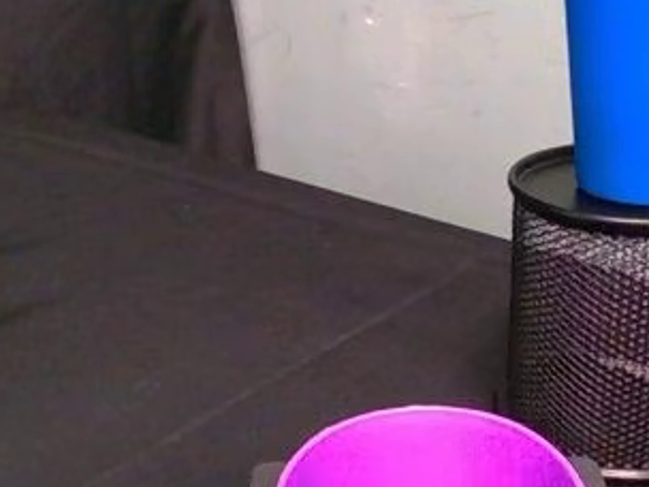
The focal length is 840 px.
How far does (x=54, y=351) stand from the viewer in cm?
39.5

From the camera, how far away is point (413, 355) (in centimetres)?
37.5

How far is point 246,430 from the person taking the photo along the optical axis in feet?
1.077

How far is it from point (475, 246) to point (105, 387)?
227 millimetres

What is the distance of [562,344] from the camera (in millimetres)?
281

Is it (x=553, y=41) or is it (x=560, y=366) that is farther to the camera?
(x=553, y=41)

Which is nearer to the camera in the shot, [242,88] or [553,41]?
[553,41]

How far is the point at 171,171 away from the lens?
0.649m

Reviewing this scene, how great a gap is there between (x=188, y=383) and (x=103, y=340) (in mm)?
62

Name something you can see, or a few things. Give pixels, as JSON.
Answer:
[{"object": "mesh holder", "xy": [626, 317]}]

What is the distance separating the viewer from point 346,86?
0.947m

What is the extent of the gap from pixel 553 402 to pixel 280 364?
0.129m

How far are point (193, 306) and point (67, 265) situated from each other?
0.337ft

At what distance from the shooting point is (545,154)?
31.6 cm

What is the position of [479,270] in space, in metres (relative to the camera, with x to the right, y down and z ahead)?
(0.085, 0.015, 0.458)

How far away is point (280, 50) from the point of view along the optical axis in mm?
1013

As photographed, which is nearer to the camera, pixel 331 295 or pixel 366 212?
pixel 331 295

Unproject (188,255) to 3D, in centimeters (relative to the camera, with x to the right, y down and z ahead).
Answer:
(-7.9, 0.7, 49.8)
